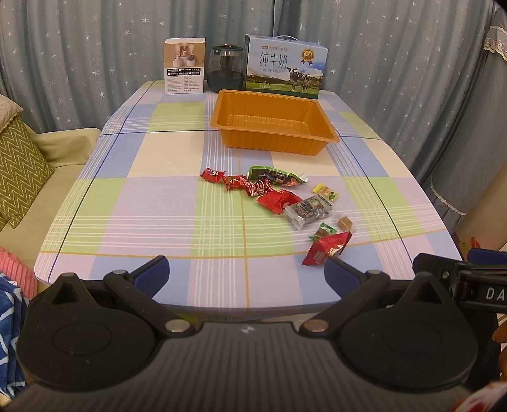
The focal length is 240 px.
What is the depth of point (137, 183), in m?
0.41
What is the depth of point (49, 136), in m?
0.83
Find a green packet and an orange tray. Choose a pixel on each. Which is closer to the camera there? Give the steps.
Green packet: at (282, 177), depth ≈ 42.5 cm
Orange tray: at (249, 119), depth ≈ 61.0 cm
Depths: 42.5 < 61.0
Answer: green packet
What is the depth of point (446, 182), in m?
1.07
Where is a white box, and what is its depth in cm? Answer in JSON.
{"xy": [183, 54], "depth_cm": 63.3}
